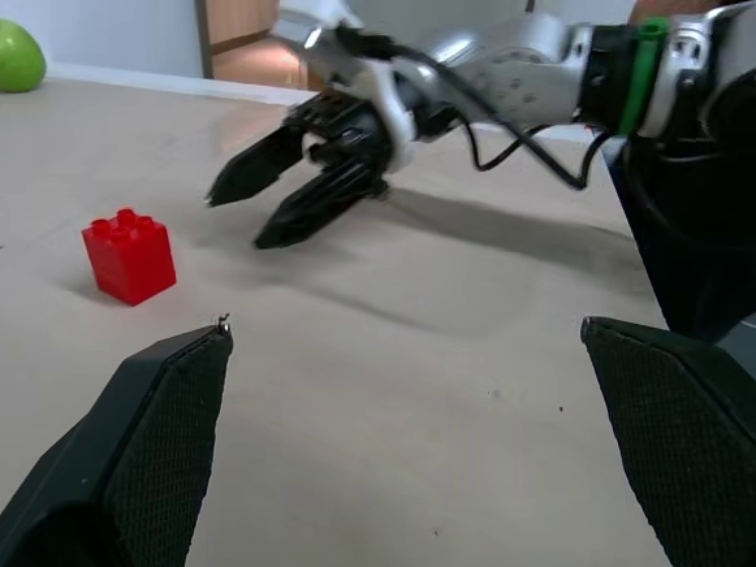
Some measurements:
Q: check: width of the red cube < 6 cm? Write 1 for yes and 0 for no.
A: 1
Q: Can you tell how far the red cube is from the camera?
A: 26.6 cm
